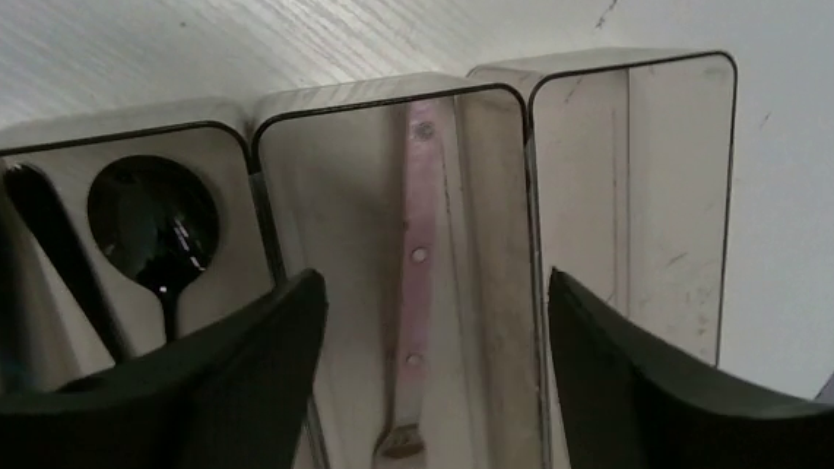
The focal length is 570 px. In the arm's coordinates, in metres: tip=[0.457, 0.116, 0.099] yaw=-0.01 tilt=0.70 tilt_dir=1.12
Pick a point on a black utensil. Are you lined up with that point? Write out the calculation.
Black utensil: pixel (152, 209)
Spot straight below the gripper: (373, 210)
Error right in the image ≈ -0.075 m
Error up in the image ≈ 0.009 m
Image right, in the arm's axes = (cos(yaw), sin(yaw)) = (cos(-0.01), sin(-0.01)) = (1.000, -0.010)
Image up, in the arm's axes = (-sin(yaw), cos(yaw)) = (0.010, 1.000)
Move = error right × image right + error up × image up = -0.075 × (1.000, -0.010) + 0.009 × (0.010, 1.000) = (-0.075, 0.010) m
Target = tip + move = (0.457, 0.116) + (-0.075, 0.010) = (0.382, 0.126) m
Length of the move = √((-0.075)² + 0.010²) = 0.076 m
Lined up (within 0.02 m)? 0.076 ≥ 0.02, so no
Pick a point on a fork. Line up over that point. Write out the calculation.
Fork: pixel (398, 455)
Spot straight below the gripper: (373, 210)
Error right in the image ≈ 0.008 m
Error up in the image ≈ -0.117 m
Image right, in the arm's axes = (cos(yaw), sin(yaw)) = (cos(-0.01), sin(-0.01)) = (1.000, -0.010)
Image up, in the arm's axes = (-sin(yaw), cos(yaw)) = (0.010, 1.000)
Move = error right × image right + error up × image up = 0.008 × (1.000, -0.010) + (-0.117) × (0.010, 1.000) = (0.007, -0.117) m
Target = tip + move = (0.457, 0.116) + (0.007, -0.117) = (0.464, -0.001) m
Length of the move = √(0.007² + (-0.117)²) = 0.117 m
Lined up before moving (within 0.02 m)? 0.117 ≥ 0.02, so no
